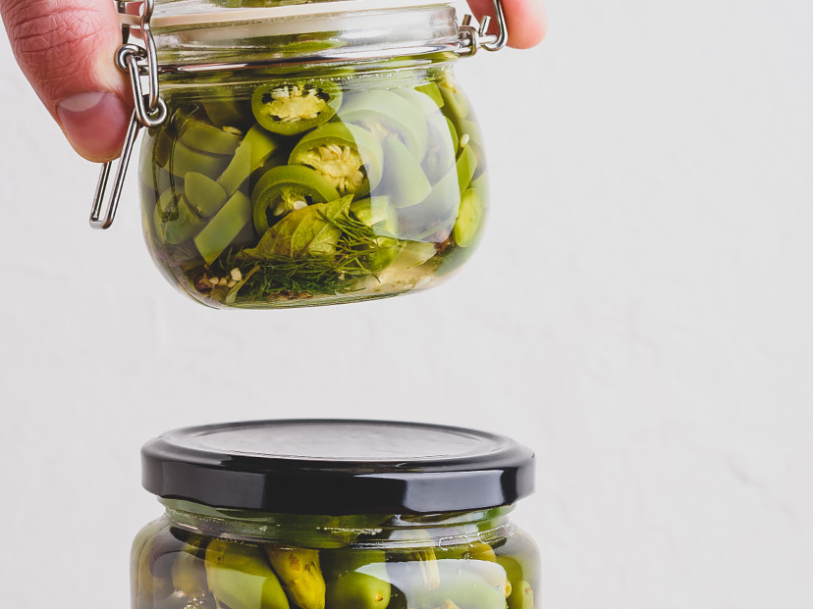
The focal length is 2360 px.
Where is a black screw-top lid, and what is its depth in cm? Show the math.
Position in the image: (337, 466)
Endpoints: (143, 461), (530, 470)
Span in pixels = sqrt((530 - 143)^2 + (470 - 461)^2) = 387 px
True span: about 8.2 cm
Depth = focal length * true span / span in pixels = 2360 * 8.2 / 387 = 50.0 cm
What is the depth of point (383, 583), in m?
0.49
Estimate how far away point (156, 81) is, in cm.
48.9
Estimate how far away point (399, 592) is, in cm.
48.7
